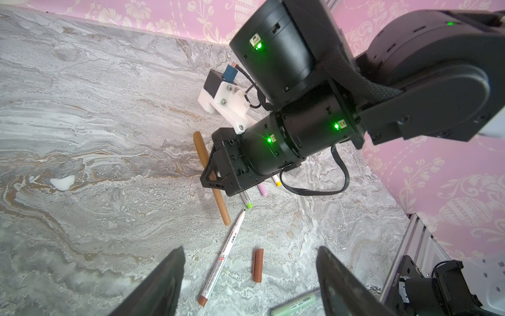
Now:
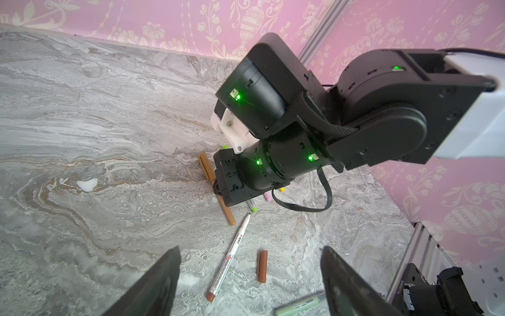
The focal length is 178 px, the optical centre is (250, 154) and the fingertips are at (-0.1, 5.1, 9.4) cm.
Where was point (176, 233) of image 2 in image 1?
[165, 233]
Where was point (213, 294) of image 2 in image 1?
[205, 298]
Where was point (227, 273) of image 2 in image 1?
[221, 274]
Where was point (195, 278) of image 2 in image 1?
[186, 281]
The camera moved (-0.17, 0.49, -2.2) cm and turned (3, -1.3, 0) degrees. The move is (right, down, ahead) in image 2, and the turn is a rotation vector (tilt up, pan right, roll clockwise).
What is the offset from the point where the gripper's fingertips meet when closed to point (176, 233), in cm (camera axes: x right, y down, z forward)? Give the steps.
In image 1: (165, 233)
Lens distortion: small
Corrected for the turn = (165, 233) rotated by (-3, 1.3, 0) degrees = (168, 244)
Parallax in y = 244 − 233 = 11 px
Pixels from centre = 244 − 154 = 90 px
Depth = (focal length × move down − pixels from centre × move ahead) ÷ parallax = (178 × 0.49 − 90 × (-2.2)) ÷ 11 = (87.22 − (-198)) ÷ 11 = 285.22 ÷ 11 = 25.9 cm
Right of the camera ≈ -10.8 cm
Down from the camera ≈ 10.7 cm
Offset = (right, down, depth) − fingertips = (-10.8, 10.7, 25.9) − (-0.1, 5.1, 9.4) = (-10.7, 5.6, 16.5) cm
Between the fingers? no
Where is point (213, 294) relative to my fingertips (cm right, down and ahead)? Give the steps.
In image 1: (205, 298)
Lens distortion: small
Corrected for the turn = (205, 298) rotated by (-3, 1.3, 0) degrees = (207, 313)
Parallax in y = 313 − 294 = 19 px
Pixels from centre = 313 − 154 = 159 px
Depth = (focal length × move down − pixels from centre × move ahead) ÷ parallax = (178 × 0.49 − 159 × (-2.2)) ÷ 19 = (87.22 − (-349.8)) ÷ 19 = 437.02 ÷ 19 = 23.0 cm
Right of the camera ≈ -4.8 cm
Down from the camera ≈ 16.9 cm
Offset = (right, down, depth) − fingertips = (-4.8, 16.9, 23.0) − (-0.1, 5.1, 9.4) = (-4.7, 11.8, 13.6) cm
Between the fingers? no
